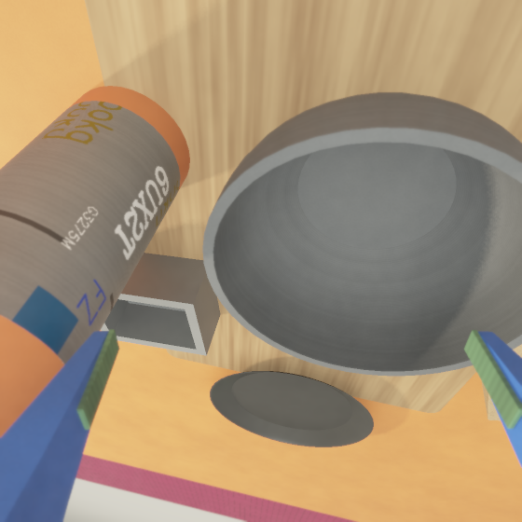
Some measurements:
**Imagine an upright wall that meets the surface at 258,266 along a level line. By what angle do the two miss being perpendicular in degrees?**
71

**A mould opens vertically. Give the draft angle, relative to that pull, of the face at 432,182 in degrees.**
90

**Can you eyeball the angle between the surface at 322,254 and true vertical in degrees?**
48

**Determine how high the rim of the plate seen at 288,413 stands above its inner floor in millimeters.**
10

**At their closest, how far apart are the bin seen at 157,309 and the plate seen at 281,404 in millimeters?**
59

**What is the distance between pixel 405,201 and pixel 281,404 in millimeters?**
257

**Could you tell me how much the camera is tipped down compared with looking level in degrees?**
42

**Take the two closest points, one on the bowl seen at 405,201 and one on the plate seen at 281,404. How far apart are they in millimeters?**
117

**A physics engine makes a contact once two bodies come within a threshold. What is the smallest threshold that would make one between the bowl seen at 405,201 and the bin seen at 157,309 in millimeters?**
51

